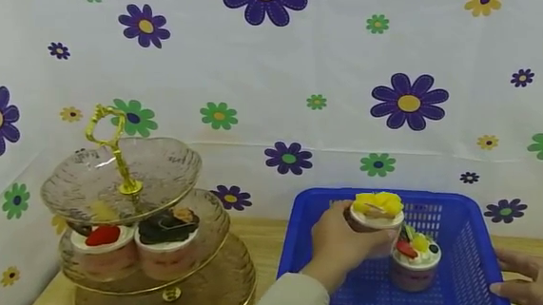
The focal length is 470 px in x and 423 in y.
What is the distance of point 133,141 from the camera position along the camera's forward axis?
57.9 cm

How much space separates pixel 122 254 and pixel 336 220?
247mm

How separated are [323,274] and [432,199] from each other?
289 mm

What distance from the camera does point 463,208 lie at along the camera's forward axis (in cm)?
64.9

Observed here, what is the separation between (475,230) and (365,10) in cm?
34.5

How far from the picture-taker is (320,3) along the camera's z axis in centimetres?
52.6

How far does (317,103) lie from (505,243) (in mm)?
409

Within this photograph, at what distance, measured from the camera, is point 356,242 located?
503 mm

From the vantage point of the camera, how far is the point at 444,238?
0.663 meters

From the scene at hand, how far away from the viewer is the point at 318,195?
2.262 feet

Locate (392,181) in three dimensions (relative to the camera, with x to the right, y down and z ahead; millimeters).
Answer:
(180, 49, 681)

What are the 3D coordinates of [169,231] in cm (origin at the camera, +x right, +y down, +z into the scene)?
(-11.0, 9.7, 53.8)

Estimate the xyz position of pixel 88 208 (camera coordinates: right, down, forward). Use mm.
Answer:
(-192, 67, 537)

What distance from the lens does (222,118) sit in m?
0.668

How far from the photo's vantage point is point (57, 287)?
0.704m

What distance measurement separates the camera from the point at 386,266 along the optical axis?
2.210 feet

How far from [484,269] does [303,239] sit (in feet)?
0.763
